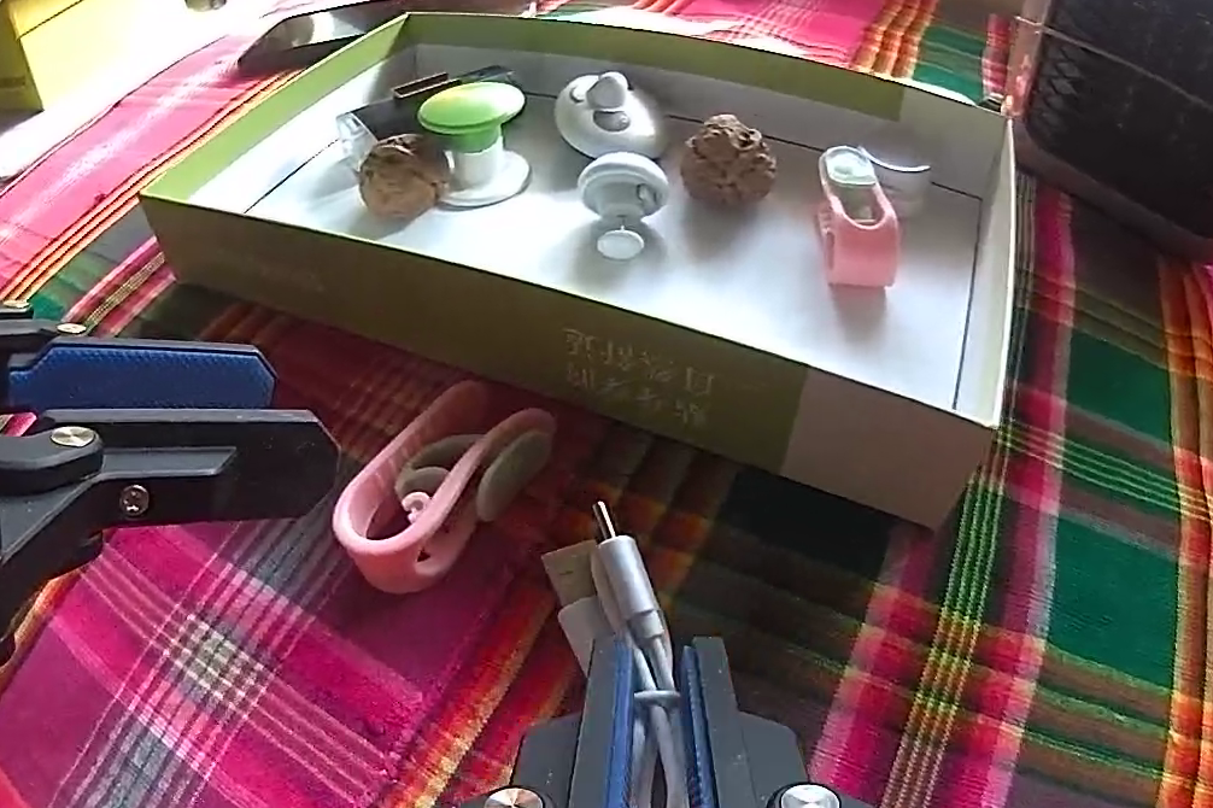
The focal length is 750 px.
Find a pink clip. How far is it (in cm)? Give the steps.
Location: (503, 456)
Opposite edges: (397, 436), (482, 521)
Size in pixels = √((482 − 397)² + (521 − 436)²) = 120 px
Physical size ≈ 2.5 cm
Distance = focal length × physical size ÷ size in pixels = 750 × 2.5 ÷ 120 = 15.6 cm
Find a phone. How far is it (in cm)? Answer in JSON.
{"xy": [294, 42], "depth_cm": 30.9}
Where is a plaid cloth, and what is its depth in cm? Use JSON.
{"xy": [1206, 642], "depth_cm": 13.6}
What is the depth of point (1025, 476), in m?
0.163
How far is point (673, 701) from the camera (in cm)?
11.1
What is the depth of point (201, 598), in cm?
14.2
